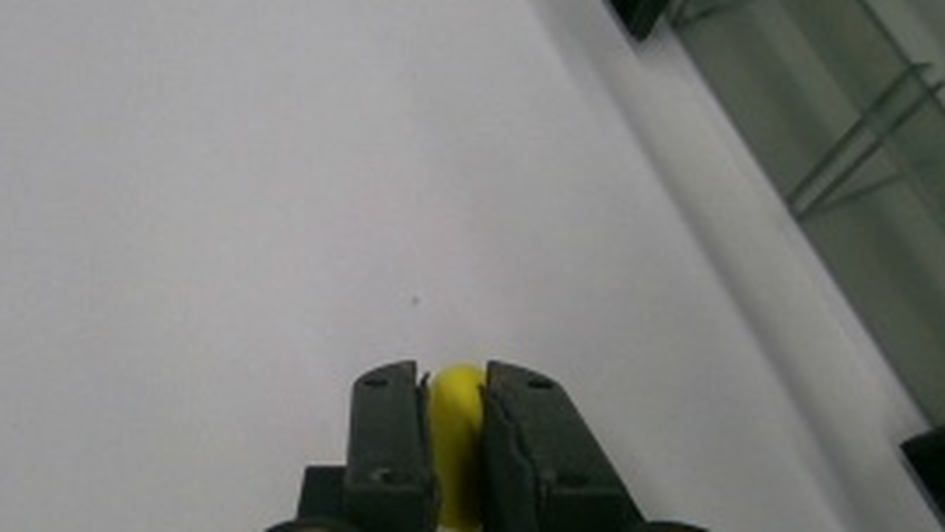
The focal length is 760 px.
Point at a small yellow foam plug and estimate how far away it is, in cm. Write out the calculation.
Position in the image: (453, 397)
Edges: (453, 530), (457, 365)
Apparent size = sqrt((457 - 453)^2 + (530 - 365)^2) = 165 px
Actual size ≈ 2.0 cm
Distance from the camera = focal length * actual size / apparent size = 760 * 2.0 / 165 = 9.2 cm
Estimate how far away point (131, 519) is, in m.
0.139
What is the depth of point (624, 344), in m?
0.142
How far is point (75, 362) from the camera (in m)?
0.149
